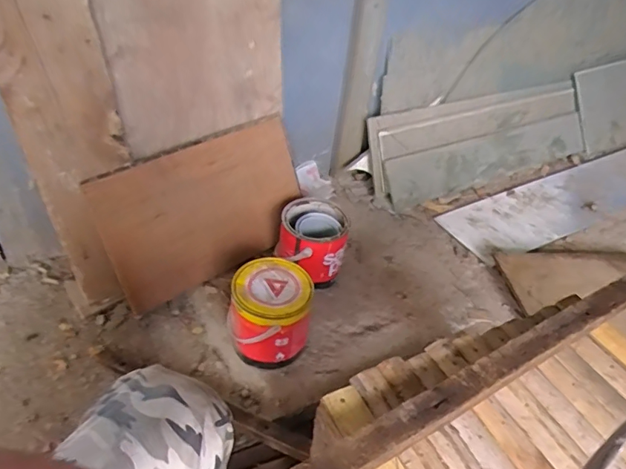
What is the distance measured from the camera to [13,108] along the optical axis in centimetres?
76.3

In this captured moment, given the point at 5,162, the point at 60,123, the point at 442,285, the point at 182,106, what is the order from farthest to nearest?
the point at 442,285, the point at 182,106, the point at 5,162, the point at 60,123

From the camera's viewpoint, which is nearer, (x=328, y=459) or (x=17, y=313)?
(x=328, y=459)

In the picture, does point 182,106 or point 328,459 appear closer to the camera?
point 328,459

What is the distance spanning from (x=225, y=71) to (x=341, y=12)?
445 mm

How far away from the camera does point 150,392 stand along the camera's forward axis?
0.42 metres

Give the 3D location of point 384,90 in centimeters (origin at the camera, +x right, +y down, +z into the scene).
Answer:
(20.6, -41.7, 141.5)

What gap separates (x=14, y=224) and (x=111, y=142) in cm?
31.6

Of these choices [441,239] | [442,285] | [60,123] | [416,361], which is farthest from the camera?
[441,239]

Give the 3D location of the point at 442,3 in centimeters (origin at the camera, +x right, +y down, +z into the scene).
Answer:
(34.7, -62.0, 131.5)

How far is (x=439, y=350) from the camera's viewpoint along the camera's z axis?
540mm

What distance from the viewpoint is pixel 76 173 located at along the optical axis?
889mm

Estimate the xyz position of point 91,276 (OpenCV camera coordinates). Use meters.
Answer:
(-0.455, 0.087, 1.006)

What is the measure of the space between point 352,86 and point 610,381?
101.7cm

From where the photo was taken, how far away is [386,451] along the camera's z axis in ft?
1.40

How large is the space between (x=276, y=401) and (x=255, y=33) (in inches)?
29.70

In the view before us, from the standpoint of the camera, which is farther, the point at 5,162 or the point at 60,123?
the point at 5,162

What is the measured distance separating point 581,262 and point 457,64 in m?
0.67

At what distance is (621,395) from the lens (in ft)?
1.68

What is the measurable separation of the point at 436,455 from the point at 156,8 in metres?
0.91

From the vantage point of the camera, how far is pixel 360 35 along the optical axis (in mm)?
1277

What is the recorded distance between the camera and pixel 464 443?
465 millimetres

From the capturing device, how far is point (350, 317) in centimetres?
107.7
